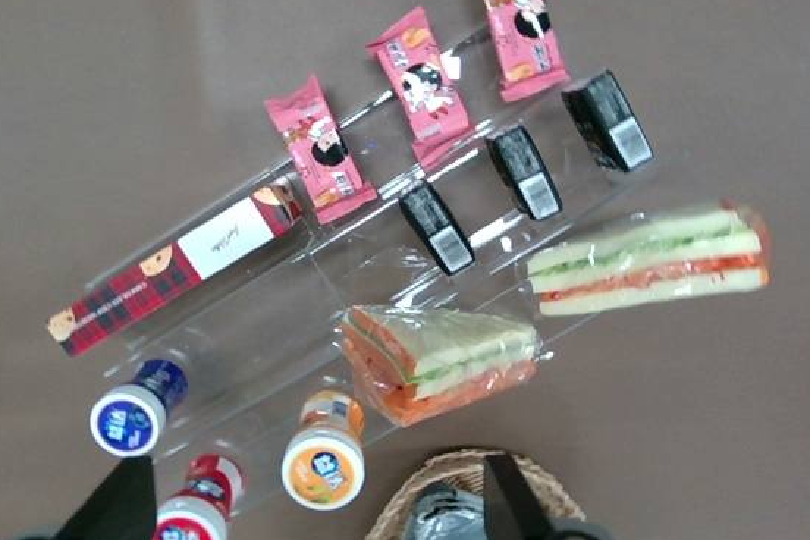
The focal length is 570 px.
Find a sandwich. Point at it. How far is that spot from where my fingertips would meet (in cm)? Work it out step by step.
Where the fingertips would meet: pixel (324, 460), depth ≈ 15.5 cm
Sandwich: pixel (694, 251), depth ≈ 33.1 cm
Forward = object depth − fingertip depth = 33.1 − 15.5 = 17.6 cm
Right of the fingertips ≈ 20.7 cm
Down from the fingertips ≈ -6.2 cm
Distance = √(forward² + right² + down²) = √(17.6² + 20.7² + (-6.2)²) = 27.9 cm
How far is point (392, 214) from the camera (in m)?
0.568
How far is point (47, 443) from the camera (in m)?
0.639
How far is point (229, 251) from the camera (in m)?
0.473
